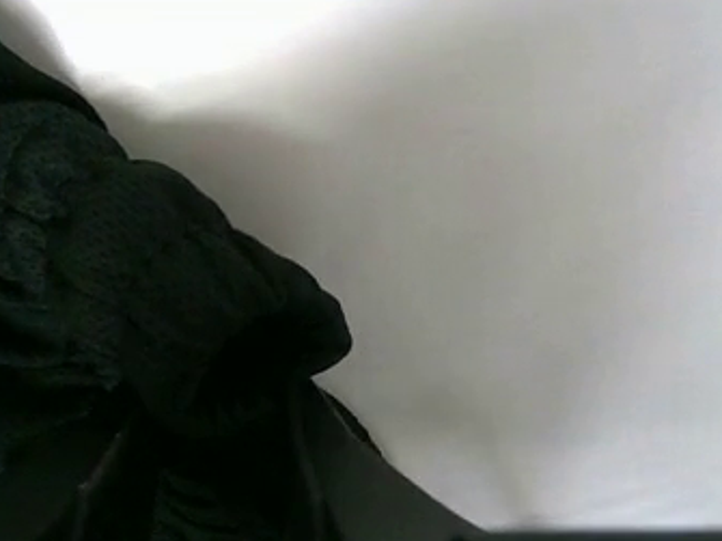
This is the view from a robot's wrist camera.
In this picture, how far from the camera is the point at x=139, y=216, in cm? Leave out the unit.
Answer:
11.6
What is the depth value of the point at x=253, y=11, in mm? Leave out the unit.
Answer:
113
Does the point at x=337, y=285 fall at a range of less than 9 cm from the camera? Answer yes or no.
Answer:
No
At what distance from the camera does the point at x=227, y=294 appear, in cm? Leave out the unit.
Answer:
11.7
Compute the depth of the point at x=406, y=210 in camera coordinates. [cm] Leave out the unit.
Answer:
13.0
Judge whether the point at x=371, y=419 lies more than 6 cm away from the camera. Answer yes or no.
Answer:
Yes
